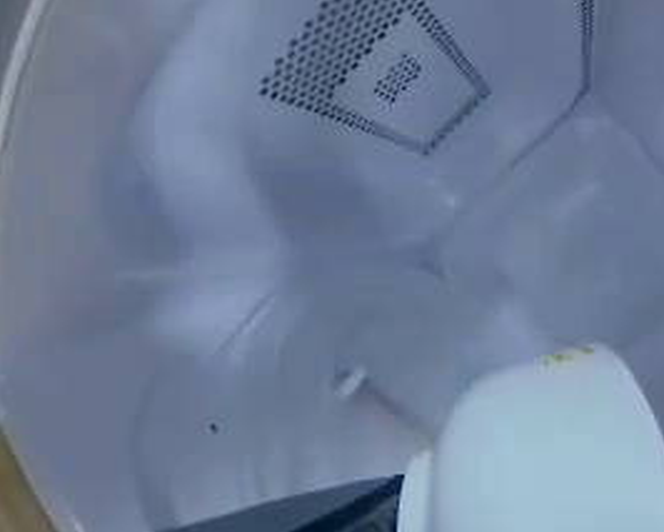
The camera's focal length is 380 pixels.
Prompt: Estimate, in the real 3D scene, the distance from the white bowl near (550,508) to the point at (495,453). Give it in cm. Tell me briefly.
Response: Estimated: 1.5 cm.

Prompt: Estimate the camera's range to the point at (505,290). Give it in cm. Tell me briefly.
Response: Close to 25.6 cm.

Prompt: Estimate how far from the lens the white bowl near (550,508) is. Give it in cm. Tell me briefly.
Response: About 5.1 cm.

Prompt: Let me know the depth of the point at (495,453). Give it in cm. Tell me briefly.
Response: Depth: 6.3 cm.

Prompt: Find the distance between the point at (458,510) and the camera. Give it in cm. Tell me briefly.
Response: 6.4 cm or so.

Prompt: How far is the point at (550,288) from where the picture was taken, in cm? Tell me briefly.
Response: The point at (550,288) sits about 24.0 cm away.

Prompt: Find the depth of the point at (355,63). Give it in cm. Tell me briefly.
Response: Close to 12.8 cm.

